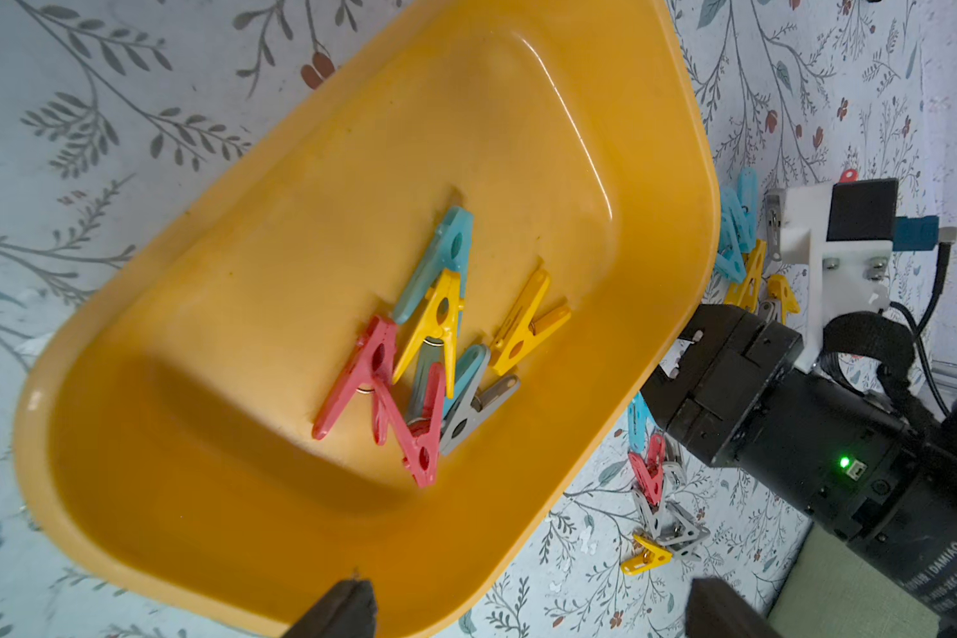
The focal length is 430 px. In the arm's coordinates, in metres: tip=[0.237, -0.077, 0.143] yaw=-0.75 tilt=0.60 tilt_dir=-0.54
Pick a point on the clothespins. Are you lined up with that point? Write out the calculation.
Clothespins: at (420, 362)
Spot straight below the gripper: (386, 398)
Gap right in the image ≈ 0.019 m
Gap up in the image ≈ 0.010 m
Image right, in the arm's axes = (cos(yaw), sin(yaw)) = (cos(-0.75), sin(-0.75)) = (0.732, -0.682)
Image up, in the arm's axes = (-sin(yaw), cos(yaw)) = (0.682, 0.732)
Move = gap right · image right + gap up · image up = 0.019 · (0.732, -0.682) + 0.010 · (0.682, 0.732) = (0.021, -0.006) m
Goal = tip + move = (0.237, -0.077) + (0.021, -0.006) = (0.258, -0.083) m
Length of the move = √(0.021² + (-0.006)²) = 0.022 m
Lined up (within 0.02 m)? 0.022 ≥ 0.02, so no
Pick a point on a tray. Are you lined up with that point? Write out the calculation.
Tray: at (221, 411)
Spot straight below the gripper: (386, 398)
Gap right in the image ≈ -0.058 m
Gap up in the image ≈ 0.006 m, ignoring height (the point only appears below the landing spot because of the viewpoint)
Image right, in the arm's axes = (cos(yaw), sin(yaw)) = (cos(-0.75), sin(-0.75)) = (0.732, -0.682)
Image up, in the arm's axes = (-sin(yaw), cos(yaw)) = (0.682, 0.732)
Move = gap right · image right + gap up · image up = -0.058 · (0.732, -0.682) + 0.006 · (0.682, 0.732) = (-0.038, 0.044) m
Goal = tip + move = (0.237, -0.077) + (-0.038, 0.044) = (0.199, -0.033) m
Length of the move = √((-0.038)² + 0.044²) = 0.058 m
Lined up (within 0.02 m)? 0.058 ≥ 0.02, so no
